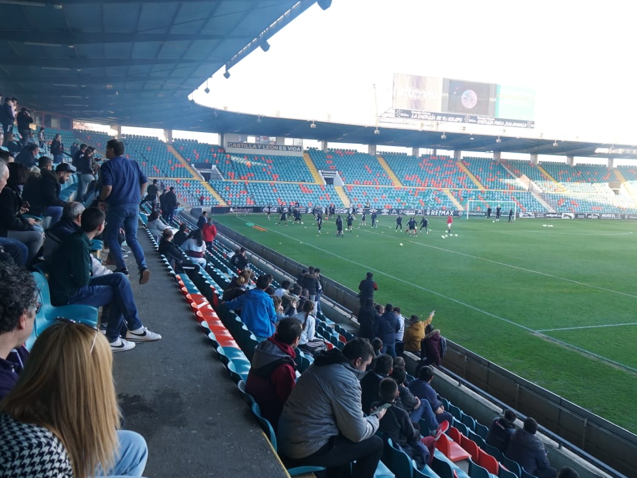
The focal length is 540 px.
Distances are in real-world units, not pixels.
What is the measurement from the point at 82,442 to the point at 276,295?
7779 mm

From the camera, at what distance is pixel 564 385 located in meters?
9.40

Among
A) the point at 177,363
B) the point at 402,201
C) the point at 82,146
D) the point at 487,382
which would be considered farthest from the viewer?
the point at 402,201

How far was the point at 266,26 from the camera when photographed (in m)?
16.7

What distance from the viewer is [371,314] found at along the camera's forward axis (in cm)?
998

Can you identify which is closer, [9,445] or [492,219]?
[9,445]

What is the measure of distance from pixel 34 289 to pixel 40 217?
6421 millimetres

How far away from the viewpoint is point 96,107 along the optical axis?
125ft

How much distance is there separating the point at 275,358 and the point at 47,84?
29.8 m

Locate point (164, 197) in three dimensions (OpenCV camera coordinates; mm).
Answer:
(-5078, -1369, 18315)

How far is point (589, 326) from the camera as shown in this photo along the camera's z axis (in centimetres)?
1333

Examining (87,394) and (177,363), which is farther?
(177,363)

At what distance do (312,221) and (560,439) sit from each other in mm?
34276

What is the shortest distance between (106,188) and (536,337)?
33.4 feet

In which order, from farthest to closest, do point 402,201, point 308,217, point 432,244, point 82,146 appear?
point 402,201 > point 308,217 > point 432,244 > point 82,146

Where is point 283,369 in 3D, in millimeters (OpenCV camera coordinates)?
(-241, 927, 3848)

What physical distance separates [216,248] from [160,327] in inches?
527

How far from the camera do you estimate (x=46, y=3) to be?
1348 centimetres

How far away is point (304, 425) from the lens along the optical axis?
3408mm

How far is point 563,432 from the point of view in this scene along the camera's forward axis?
724cm

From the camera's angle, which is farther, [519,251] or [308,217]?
[308,217]

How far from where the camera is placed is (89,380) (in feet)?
5.67

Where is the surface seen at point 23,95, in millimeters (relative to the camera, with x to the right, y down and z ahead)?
(-17963, -8772, 34469)
